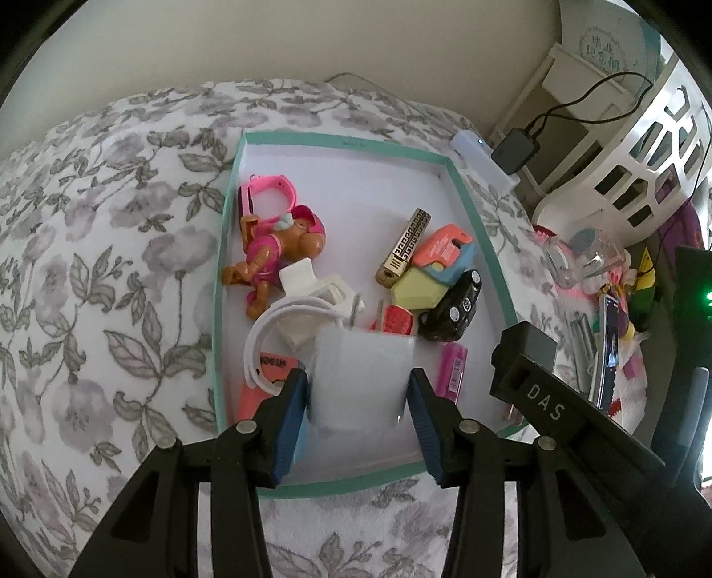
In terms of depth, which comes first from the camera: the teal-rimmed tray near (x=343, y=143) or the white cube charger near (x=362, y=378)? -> The white cube charger
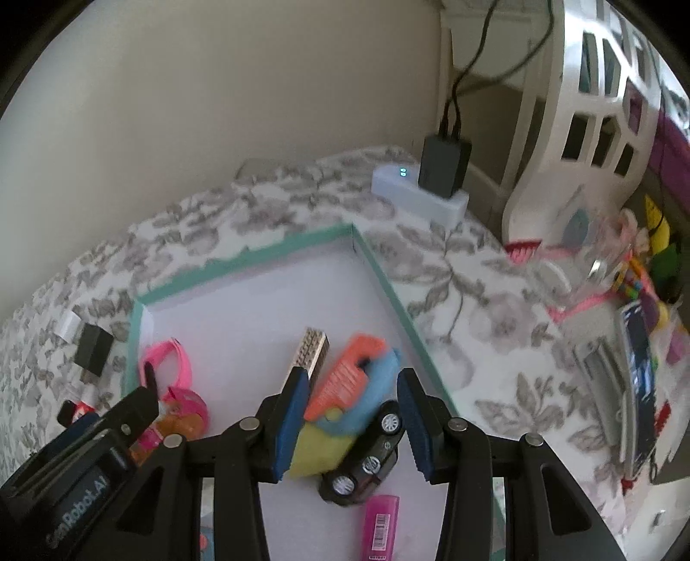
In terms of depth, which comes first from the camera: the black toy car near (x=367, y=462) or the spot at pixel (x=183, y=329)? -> The black toy car near (x=367, y=462)
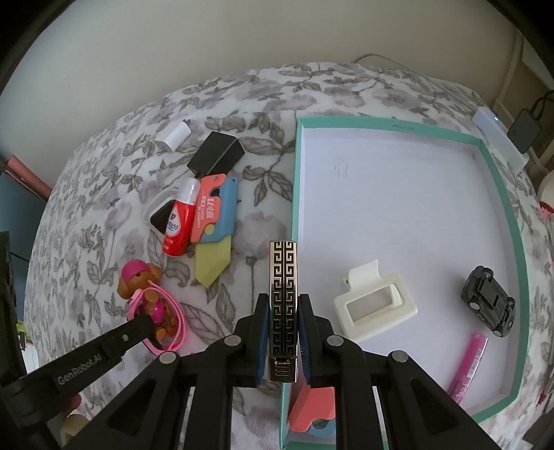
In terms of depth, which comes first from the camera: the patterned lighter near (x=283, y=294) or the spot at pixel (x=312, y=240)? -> The patterned lighter near (x=283, y=294)
